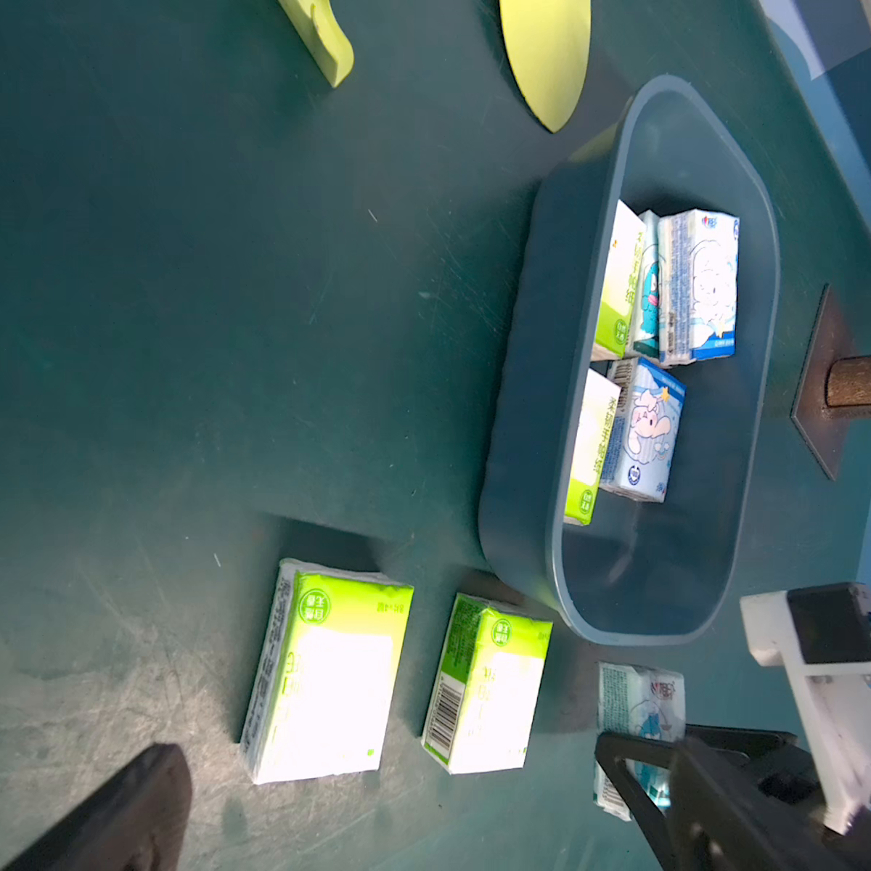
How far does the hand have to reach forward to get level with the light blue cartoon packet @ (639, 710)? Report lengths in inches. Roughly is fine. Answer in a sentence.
Measured along the approach axis, the fingertips are short of the light blue cartoon packet @ (639, 710) by 5 in.
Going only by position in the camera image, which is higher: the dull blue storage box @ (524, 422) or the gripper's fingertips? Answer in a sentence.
In the camera image, the dull blue storage box @ (524, 422) appears higher than the gripper's fingertips.
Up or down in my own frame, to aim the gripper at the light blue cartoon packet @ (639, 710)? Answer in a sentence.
In the gripper frame, pointing straight at the light blue cartoon packet @ (639, 710) requires the gripper to move down.
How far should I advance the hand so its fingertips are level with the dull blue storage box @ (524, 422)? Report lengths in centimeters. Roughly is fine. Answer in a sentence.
To be level with the dull blue storage box @ (524, 422), the gripper must still advance 14 cm.
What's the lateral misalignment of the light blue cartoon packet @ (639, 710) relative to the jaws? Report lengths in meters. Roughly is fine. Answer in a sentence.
The side-to-side move that centers the gripper on the light blue cartoon packet @ (639, 710) is 0.11 m to the right.
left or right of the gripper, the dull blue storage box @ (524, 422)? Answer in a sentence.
Relative to the gripper, the dull blue storage box @ (524, 422) is on the right.
